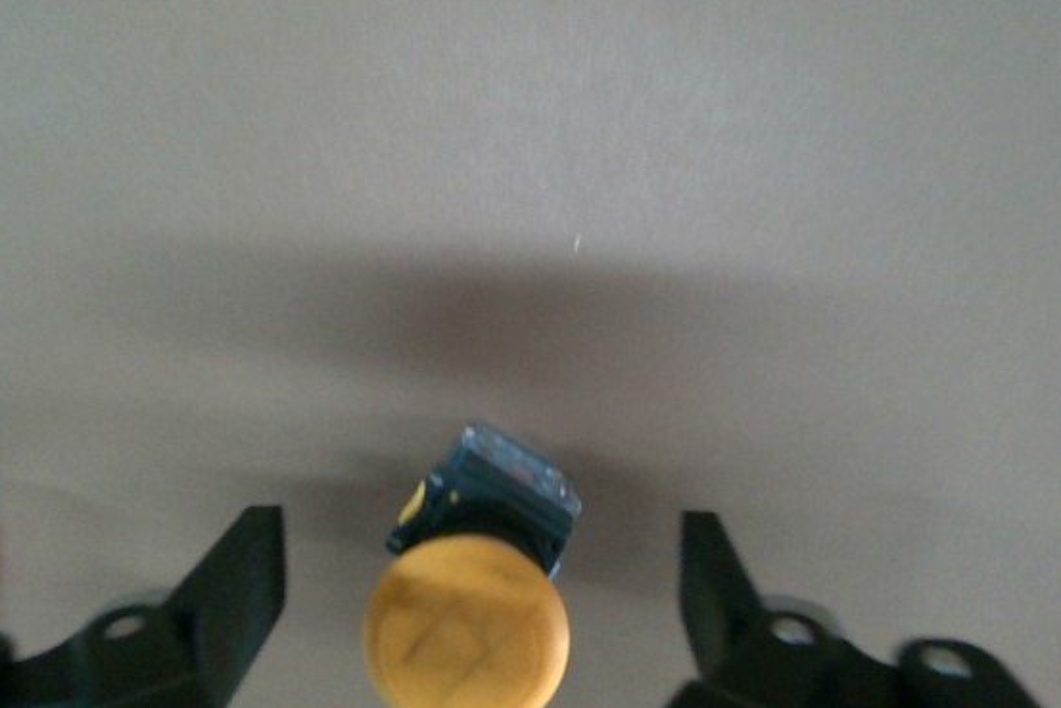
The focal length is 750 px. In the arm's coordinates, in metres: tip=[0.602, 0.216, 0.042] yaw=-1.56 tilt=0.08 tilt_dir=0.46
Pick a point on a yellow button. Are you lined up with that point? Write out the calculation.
Yellow button: at (471, 611)
Spot straight below the gripper: (489, 536)
Error right in the image: about 0.000 m
Error up in the image: about 0.000 m
Image right, in the arm's axes = (cos(yaw), sin(yaw)) = (cos(-1.56), sin(-1.56)) = (0.011, -1.000)
Image up, in the arm's axes = (-sin(yaw), cos(yaw)) = (1.000, 0.011)
Move = error right * image right + error up * image up = 0.000 * (0.011, -1.000) + 0.000 * (1.000, 0.011) = (0.000, 0.000) m
New position = tip + move = (0.602, 0.216) + (0.000, 0.000) = (0.602, 0.216) m
Distance to move = sqrt(0.000^2 + 0.000^2) = 0.000 m
Lined up (within 0.02 m)? 0.000 < 0.02, so yes
